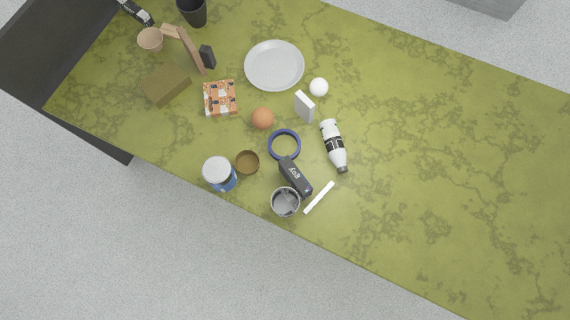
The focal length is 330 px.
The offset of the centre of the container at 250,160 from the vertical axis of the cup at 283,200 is 15.7 cm.
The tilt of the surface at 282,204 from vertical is 90 deg.
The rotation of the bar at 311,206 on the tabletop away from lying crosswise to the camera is 47 deg.
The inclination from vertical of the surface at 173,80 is 89 deg.
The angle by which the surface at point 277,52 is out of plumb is 88 deg.
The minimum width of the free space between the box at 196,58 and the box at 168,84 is 3.4 cm.
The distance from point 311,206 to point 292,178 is 10.2 cm.
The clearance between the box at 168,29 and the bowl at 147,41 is 1.5 cm.
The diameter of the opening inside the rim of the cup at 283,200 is 7.1 cm.
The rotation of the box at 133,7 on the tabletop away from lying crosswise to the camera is 38 deg.
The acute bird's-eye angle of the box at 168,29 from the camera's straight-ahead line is 69 deg.
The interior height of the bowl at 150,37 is 3.8 cm.
